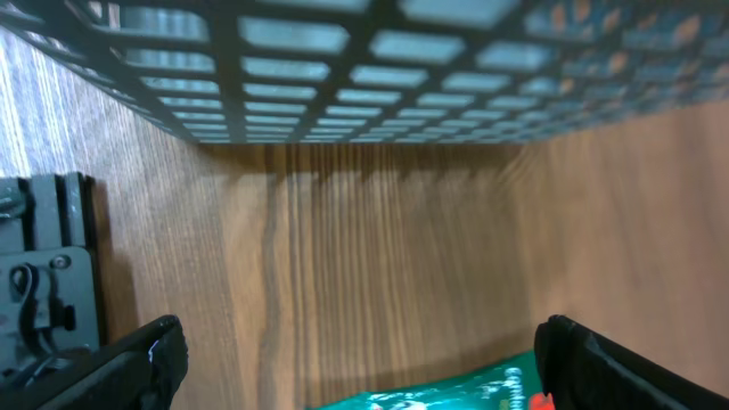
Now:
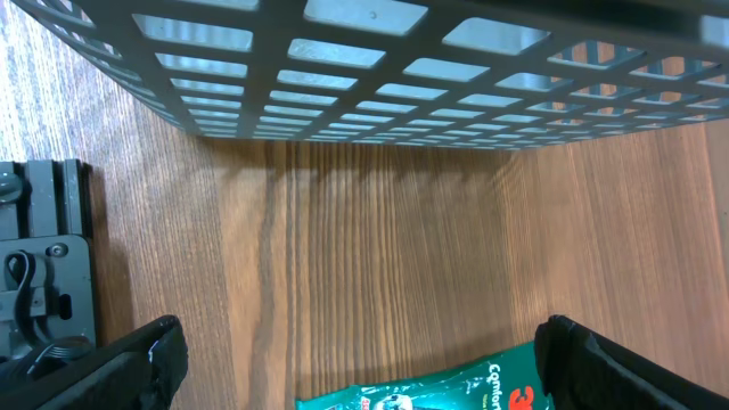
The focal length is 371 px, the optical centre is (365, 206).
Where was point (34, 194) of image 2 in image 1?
[38, 208]
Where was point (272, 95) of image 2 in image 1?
[247, 89]
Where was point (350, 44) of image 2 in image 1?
[307, 23]
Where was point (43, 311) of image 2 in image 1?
[47, 323]
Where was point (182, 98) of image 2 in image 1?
[161, 100]
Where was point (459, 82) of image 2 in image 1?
[436, 61]
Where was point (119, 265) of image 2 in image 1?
[123, 276]
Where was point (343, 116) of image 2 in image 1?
[329, 111]
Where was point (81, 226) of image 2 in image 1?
[84, 237]
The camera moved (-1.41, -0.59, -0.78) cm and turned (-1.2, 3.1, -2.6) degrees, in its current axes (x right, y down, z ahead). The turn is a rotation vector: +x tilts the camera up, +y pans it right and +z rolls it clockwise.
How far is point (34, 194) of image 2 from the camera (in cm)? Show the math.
Match in image 1: (38, 208)
Lens distortion: small
Without the rotation = (38, 208) rotated by (1.2, -3.1, 2.6) degrees = (1, 184)
Parallax in x = 1 − 34 = -33 px
Pixels from centre = 1 − 365 = -364 px
Depth = (focal length × move right − pixels from centre × move ahead) / parallax = (371 × (-1.41) − (-364) × (-0.78)) / (-33) = (-523.11 − 283.92) / (-33) = -807.03 / (-33) = 24.5 cm
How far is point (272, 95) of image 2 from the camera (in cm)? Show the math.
Match in image 1: (247, 89)
Lens distortion: small
Without the rotation = (247, 89) rotated by (1.2, -3.1, 2.6) degrees = (229, 72)
Parallax in x = 229 − 272 = -43 px
Pixels from centre = 229 − 365 = -136 px
Depth = (focal length × move right − pixels from centre × move ahead) / parallax = (371 × (-1.41) − (-136) × (-0.78)) / (-43) = (-523.11 − 106.08) / (-43) = -629.19 / (-43) = 14.6 cm
